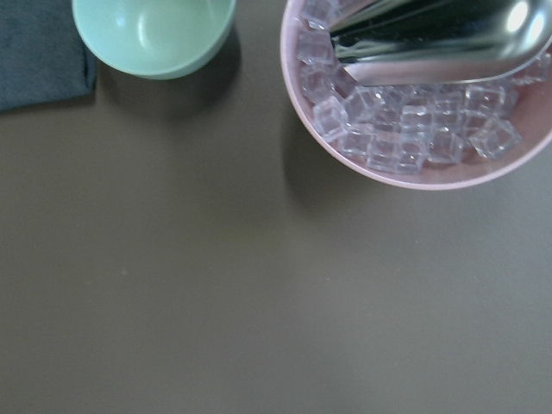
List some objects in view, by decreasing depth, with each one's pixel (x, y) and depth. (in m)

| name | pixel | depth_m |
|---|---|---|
| dark gray cloth | [44, 57] | 0.377 |
| mint green bowl | [148, 39] | 0.370 |
| clear ice cube | [356, 143] | 0.308 |
| clear ice cube | [383, 153] | 0.306 |
| clear ice cube | [412, 152] | 0.305 |
| clear ice cube | [316, 83] | 0.305 |
| clear ice cube | [386, 117] | 0.304 |
| clear ice cube | [313, 47] | 0.304 |
| clear ice cube | [446, 146] | 0.303 |
| clear ice cube | [360, 106] | 0.302 |
| clear ice cube | [413, 118] | 0.301 |
| clear ice cube | [329, 116] | 0.297 |
| clear ice cube | [448, 108] | 0.297 |
| clear ice cube | [483, 98] | 0.291 |
| clear ice cube | [497, 136] | 0.286 |
| pink bowl | [532, 116] | 0.276 |

